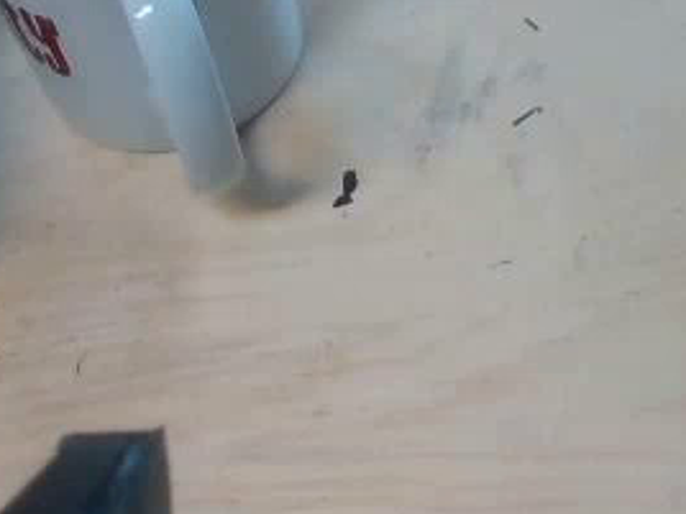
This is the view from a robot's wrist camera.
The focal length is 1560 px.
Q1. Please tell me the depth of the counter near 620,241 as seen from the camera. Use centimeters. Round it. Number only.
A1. 42

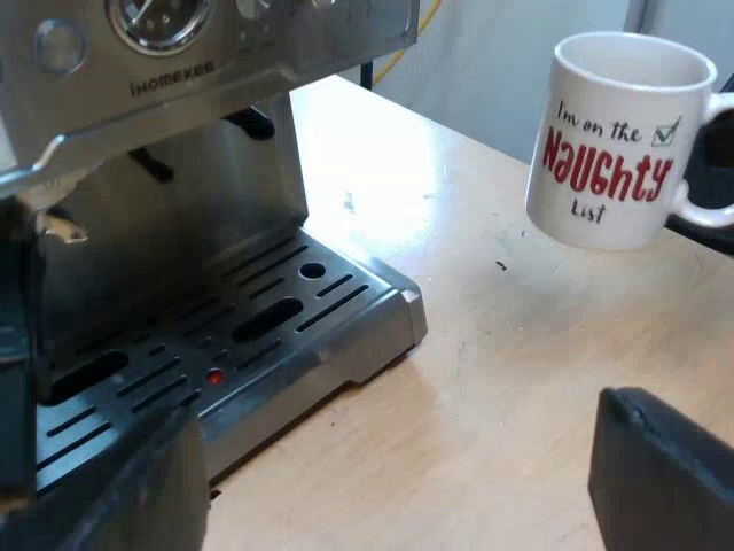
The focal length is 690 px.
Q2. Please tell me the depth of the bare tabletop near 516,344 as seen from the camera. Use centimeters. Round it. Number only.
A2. 53

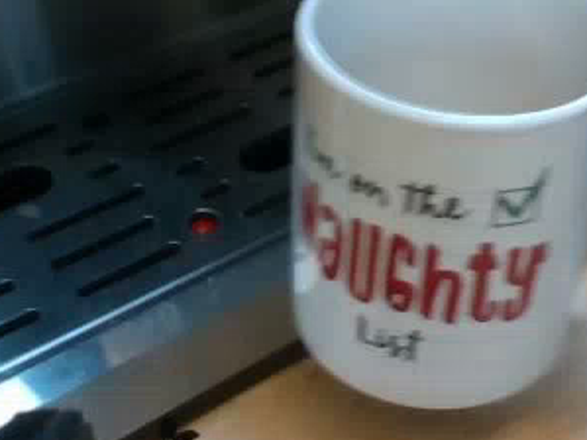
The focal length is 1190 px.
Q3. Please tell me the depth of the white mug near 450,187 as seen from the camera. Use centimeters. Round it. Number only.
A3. 26

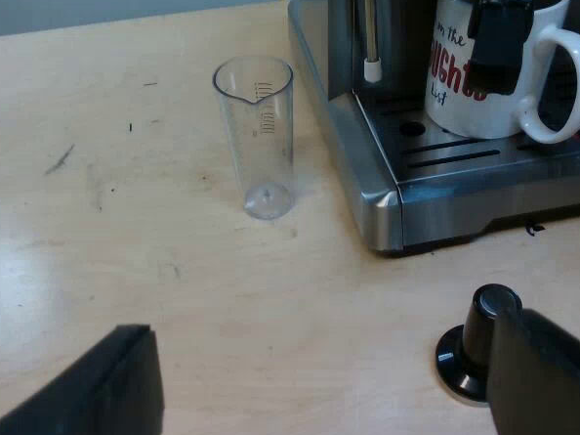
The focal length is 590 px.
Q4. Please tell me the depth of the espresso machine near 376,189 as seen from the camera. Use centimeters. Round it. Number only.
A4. 39

